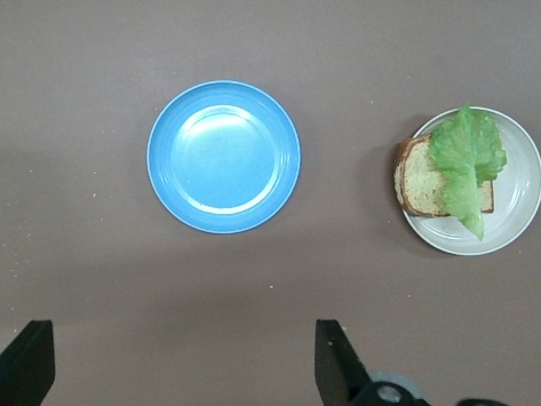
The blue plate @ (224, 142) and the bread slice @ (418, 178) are 25.3 cm apart.
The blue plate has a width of 19.9 cm.
